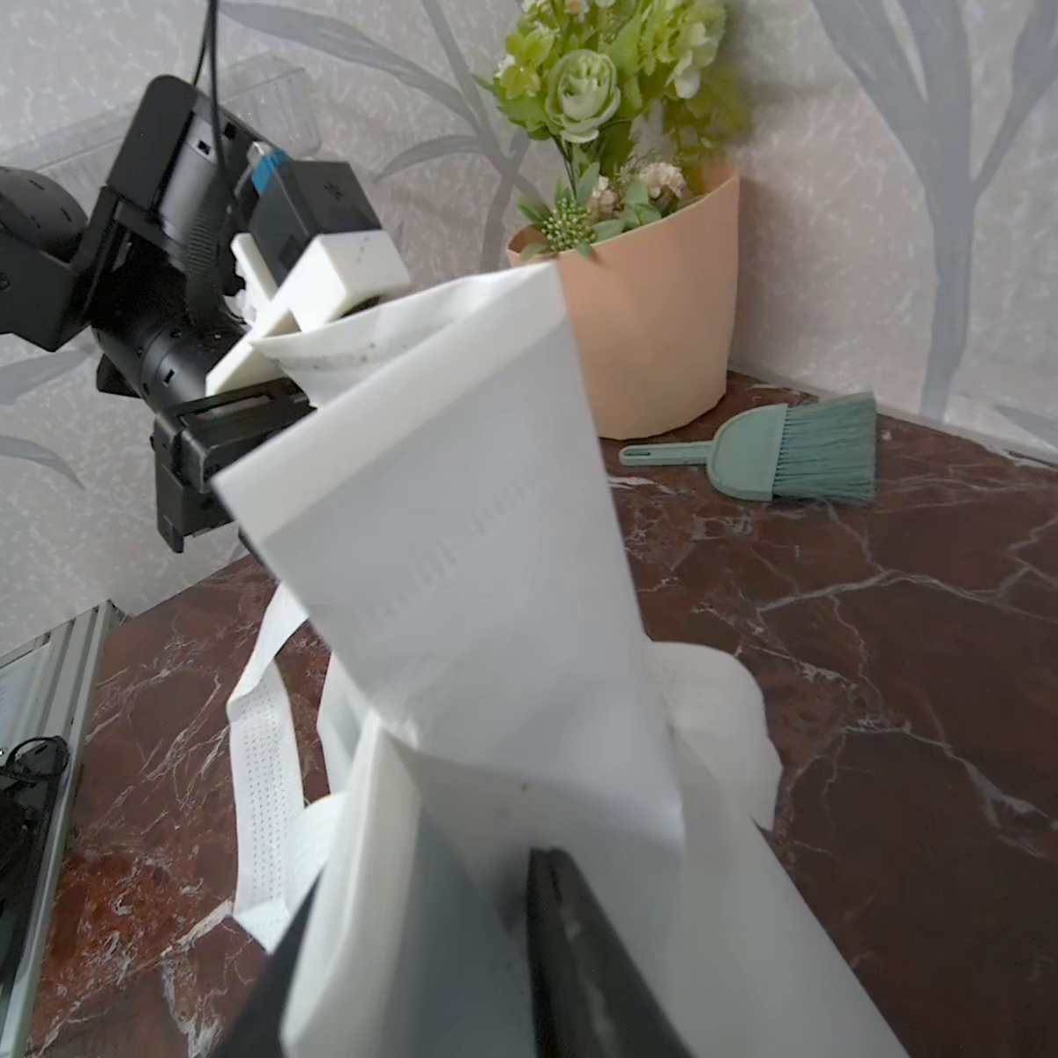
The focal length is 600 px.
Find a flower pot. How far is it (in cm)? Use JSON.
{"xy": [650, 295], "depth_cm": 47.7}
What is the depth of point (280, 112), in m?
0.586
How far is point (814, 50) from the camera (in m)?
0.445
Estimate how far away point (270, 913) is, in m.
0.334
